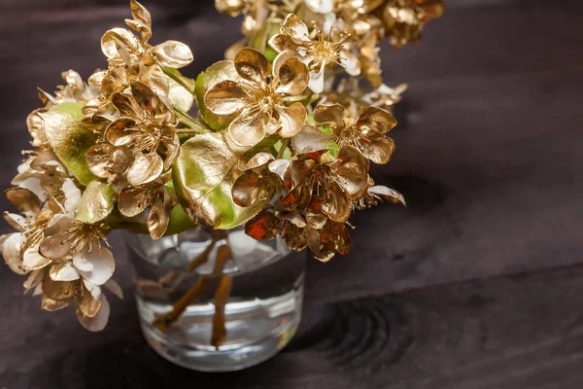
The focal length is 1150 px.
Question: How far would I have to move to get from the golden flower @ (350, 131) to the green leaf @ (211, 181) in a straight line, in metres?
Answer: My estimate is 0.050 m.

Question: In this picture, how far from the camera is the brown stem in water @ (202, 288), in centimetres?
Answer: The brown stem in water @ (202, 288) sits about 46.9 cm away.

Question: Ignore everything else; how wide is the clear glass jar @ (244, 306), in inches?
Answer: I'd estimate 2.7 in.

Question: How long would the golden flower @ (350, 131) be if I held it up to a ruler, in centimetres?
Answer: Roughly 3.1 cm at its longest.

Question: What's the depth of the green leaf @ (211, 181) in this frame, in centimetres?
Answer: The green leaf @ (211, 181) sits about 39.0 cm away.

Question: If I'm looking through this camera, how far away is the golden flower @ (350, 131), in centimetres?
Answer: 39.0 cm, roughly.

